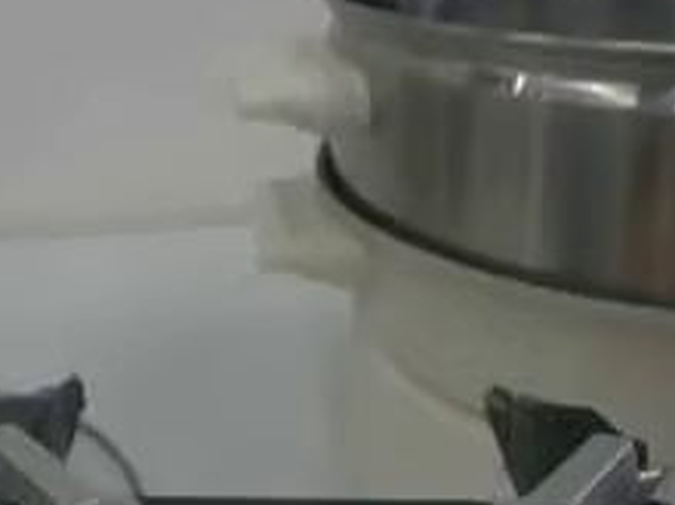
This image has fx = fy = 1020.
The difference in camera distance, the surface at <137, 63> minus the surface at <383, 457>, is 28cm.
Measured from the camera, the closer of the surface at <211, 417> and the surface at <396, 417> is the surface at <396, 417>.
The depth of the surface at <617, 133> is 30cm.
Comparing the surface at <155, 41> with the surface at <571, 229>, the object at greater depth is the surface at <155, 41>.
The surface at <155, 41> lies at a distance from the surface at <617, 133> of about 45cm.
The real-world distance between the surface at <137, 63> and the surface at <571, 229> is approximately 45cm.
